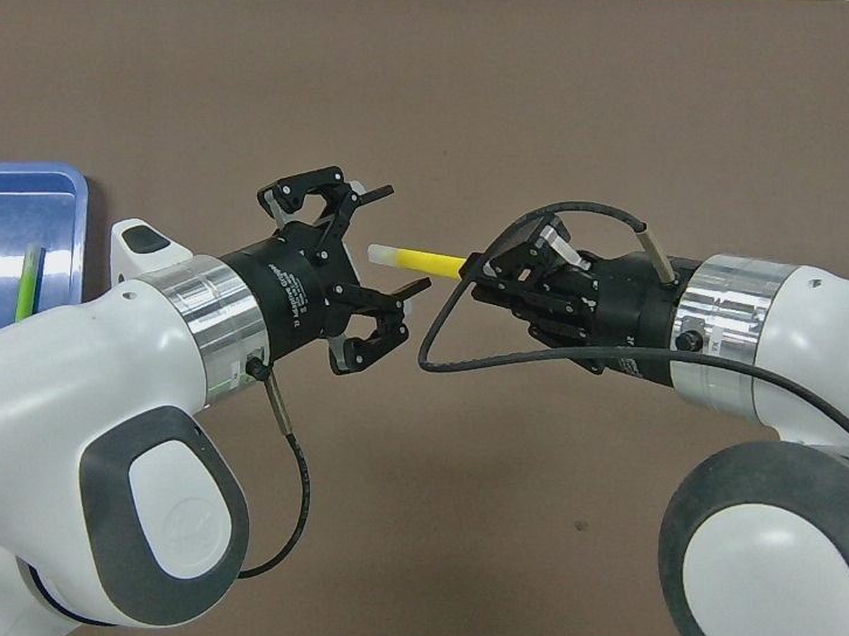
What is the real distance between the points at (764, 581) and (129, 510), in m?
0.288
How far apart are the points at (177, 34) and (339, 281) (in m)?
0.522
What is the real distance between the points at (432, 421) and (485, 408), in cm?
6.0
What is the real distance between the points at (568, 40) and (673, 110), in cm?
14.5
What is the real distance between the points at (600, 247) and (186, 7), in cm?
55.0
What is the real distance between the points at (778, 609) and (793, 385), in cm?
12.6
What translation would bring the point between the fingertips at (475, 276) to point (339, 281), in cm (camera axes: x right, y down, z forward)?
-9.6, 0.4, -2.3
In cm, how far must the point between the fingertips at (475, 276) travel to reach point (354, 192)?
10.8
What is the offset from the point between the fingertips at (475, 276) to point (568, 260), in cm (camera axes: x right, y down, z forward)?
5.3, -0.7, -10.0
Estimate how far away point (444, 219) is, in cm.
89.7
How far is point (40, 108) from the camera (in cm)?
90.1
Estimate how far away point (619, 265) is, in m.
0.473
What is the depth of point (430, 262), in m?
0.608
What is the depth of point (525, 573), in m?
0.845
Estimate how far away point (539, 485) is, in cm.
85.4
